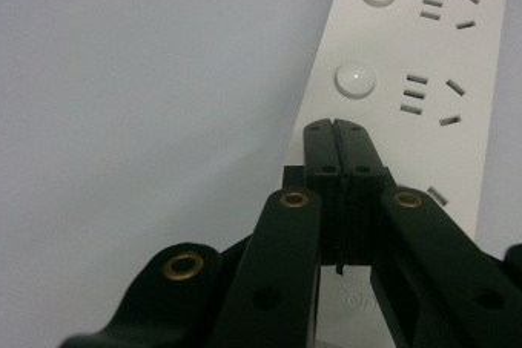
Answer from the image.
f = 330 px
For someone facing the lens head-on, which arm, left or right, would have to reach across their body to touch the round white button at pixel (355, 80)?
[A] left
[B] right
Answer: B
For a vector drawn from the strip to the round white button at pixel (355, 80) in image coordinates, does its horizontal component point right or left?
[A] left
[B] right
Answer: A
If a pan meant to centre the strip went the wrong way, which edge of the view would the strip drift toward, right or left?
[A] left
[B] right
Answer: B
